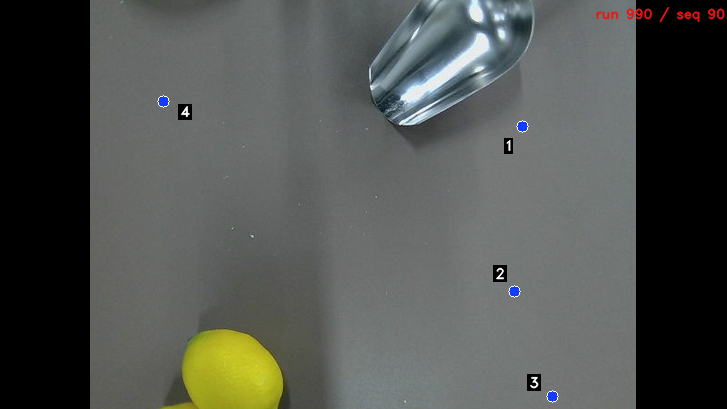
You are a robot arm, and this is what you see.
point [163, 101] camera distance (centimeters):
39.5
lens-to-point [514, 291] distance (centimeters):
37.1
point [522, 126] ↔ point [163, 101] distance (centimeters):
33.1
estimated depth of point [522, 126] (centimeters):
38.0
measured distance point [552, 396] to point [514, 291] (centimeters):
9.4
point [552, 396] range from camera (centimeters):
36.4
